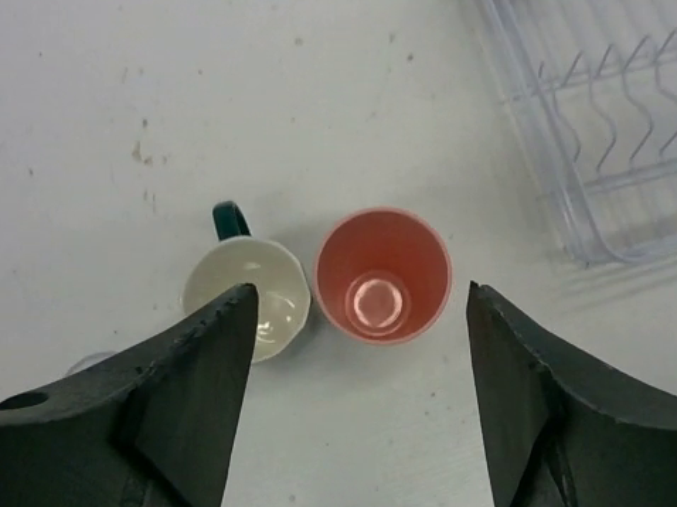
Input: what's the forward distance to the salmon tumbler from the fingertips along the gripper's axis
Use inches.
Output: Around 8.1 in
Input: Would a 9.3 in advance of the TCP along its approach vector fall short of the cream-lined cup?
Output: Nope
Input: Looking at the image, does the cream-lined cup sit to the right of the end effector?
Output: Nope
